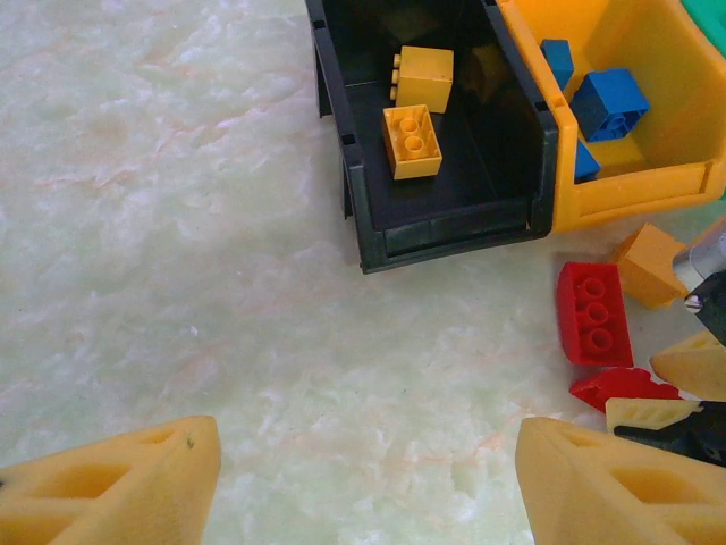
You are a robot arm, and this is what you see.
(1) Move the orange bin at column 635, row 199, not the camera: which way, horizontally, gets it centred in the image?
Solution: left
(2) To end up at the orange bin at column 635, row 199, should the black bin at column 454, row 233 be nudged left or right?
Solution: right
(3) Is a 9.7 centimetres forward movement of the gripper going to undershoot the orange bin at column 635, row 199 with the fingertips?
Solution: yes
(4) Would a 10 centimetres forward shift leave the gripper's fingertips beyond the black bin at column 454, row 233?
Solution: no
